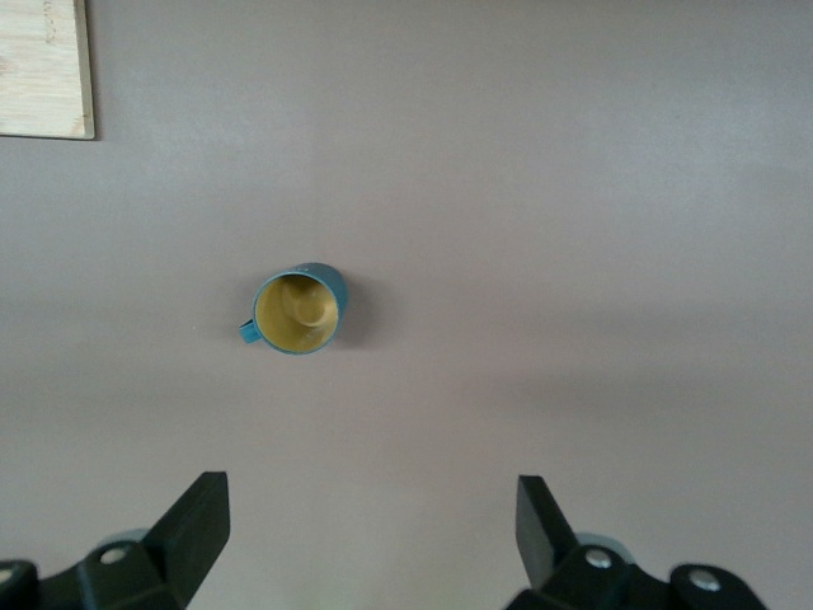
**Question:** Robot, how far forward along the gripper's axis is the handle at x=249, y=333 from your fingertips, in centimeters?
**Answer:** 36.4 cm

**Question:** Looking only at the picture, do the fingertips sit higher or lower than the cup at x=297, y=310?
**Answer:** Lower

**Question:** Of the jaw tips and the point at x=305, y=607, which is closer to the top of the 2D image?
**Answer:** The jaw tips

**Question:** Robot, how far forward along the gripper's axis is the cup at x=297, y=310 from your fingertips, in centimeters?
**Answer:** 40.2 cm

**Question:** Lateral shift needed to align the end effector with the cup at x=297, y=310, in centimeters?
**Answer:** Left: 11.3 cm

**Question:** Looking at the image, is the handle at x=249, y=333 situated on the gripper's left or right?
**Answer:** Left

